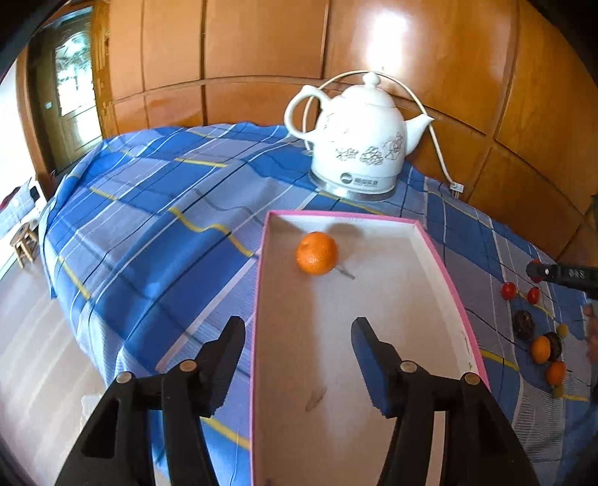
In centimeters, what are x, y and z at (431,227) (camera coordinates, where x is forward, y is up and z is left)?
(30.4, 5.1, -20.4)

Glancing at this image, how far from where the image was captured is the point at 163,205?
307mm

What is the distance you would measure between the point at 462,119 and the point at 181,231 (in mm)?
549

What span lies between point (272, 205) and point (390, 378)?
0.903ft

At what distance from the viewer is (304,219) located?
10.29 inches

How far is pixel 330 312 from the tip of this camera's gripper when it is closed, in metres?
0.079

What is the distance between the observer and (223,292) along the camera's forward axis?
8.40 inches

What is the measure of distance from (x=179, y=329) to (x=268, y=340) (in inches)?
3.13

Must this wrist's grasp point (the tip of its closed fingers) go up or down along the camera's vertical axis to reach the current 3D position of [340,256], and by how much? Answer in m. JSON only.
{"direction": "up", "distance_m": 0.040}

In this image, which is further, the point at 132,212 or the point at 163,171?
the point at 163,171

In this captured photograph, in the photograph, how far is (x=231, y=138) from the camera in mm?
509

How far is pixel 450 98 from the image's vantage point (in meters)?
0.296

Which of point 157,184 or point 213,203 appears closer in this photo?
point 213,203

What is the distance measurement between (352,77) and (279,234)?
1.320 ft

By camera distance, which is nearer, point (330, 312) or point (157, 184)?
point (330, 312)

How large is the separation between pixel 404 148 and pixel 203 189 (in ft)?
1.006

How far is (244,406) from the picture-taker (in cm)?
14.2

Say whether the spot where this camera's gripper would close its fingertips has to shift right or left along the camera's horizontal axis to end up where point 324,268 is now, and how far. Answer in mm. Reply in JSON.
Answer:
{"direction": "right", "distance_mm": 25}

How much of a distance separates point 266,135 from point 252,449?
1.996 ft

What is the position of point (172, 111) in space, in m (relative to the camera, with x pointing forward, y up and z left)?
(0.615, 0.544, 0.455)

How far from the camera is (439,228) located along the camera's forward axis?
12.10 inches

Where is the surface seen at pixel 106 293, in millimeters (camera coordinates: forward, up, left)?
(176, -34, 198)

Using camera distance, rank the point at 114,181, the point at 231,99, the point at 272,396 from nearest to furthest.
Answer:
the point at 272,396, the point at 114,181, the point at 231,99

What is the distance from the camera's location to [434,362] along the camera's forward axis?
0.168 meters

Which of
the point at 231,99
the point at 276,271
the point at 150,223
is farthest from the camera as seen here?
the point at 231,99

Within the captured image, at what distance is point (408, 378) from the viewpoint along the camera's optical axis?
2.61 inches

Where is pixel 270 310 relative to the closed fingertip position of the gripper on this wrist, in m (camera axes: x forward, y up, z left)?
(0.067, -0.009, 0.023)
